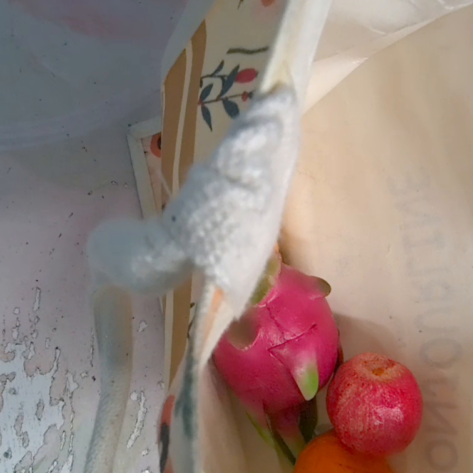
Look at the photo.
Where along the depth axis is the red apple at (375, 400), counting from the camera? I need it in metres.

around 0.242 metres

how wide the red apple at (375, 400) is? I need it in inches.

around 2.2 inches

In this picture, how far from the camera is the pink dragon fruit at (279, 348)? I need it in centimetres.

around 23.2 centimetres

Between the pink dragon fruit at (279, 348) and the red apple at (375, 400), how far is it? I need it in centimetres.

around 6.5 centimetres

